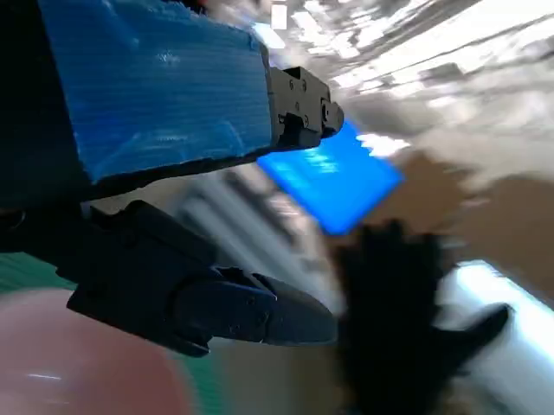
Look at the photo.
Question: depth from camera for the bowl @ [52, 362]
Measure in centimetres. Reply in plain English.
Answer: Along the camera's viewing axis, the bowl @ [52, 362] is 30 cm out.

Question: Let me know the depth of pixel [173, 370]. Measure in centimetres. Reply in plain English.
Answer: The z-distance from the camera to pixel [173, 370] is 34 cm.

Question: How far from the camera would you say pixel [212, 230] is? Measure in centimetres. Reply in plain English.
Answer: Pixel [212, 230] appears at a camera distance of 119 cm.

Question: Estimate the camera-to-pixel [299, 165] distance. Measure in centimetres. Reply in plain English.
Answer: From where the picture was taken, pixel [299, 165] is about 132 cm away.

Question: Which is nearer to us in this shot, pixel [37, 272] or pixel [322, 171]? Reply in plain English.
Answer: Of the two, pixel [37, 272] and pixel [322, 171], the one nearest the camera is pixel [37, 272].

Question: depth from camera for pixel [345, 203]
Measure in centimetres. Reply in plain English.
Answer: The distance between the lens and pixel [345, 203] is 139 cm.

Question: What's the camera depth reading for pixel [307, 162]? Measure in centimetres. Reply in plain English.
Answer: The depth of pixel [307, 162] is 132 cm.

